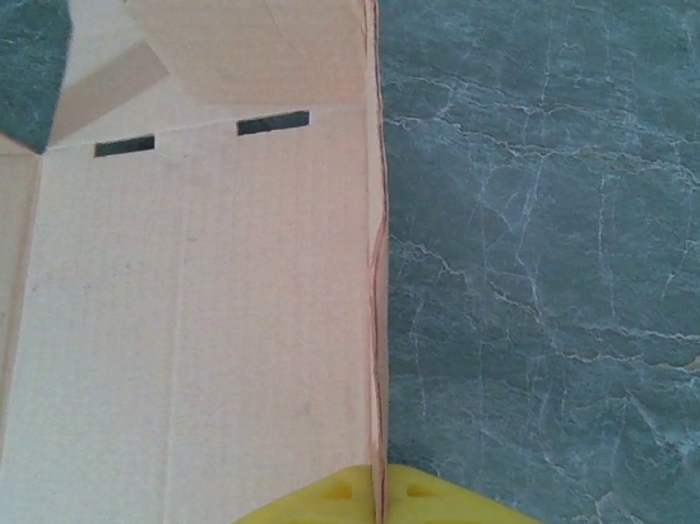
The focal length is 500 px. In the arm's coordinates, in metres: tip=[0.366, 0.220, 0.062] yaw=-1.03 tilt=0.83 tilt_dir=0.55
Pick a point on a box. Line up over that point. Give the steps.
Box: pixel (179, 267)
Going straight down, the gripper lands at: (384, 493)
Gap right in the image ≈ -0.056 m
Gap up in the image ≈ 0.057 m
Image right, in the arm's axes = (cos(yaw), sin(yaw)) = (cos(-1.03), sin(-1.03)) = (0.515, -0.857)
Image up, in the arm's axes = (-sin(yaw), cos(yaw)) = (0.857, 0.515)
Move = gap right × image right + gap up × image up = -0.056 × (0.515, -0.857) + 0.057 × (0.857, 0.515) = (0.020, 0.077) m
Target = tip + move = (0.366, 0.220) + (0.020, 0.077) = (0.386, 0.297) m
Distance to move = √(0.020² + 0.077²) = 0.080 m
Already lined up (within 0.02 m)? 0.080 ≥ 0.02, so no
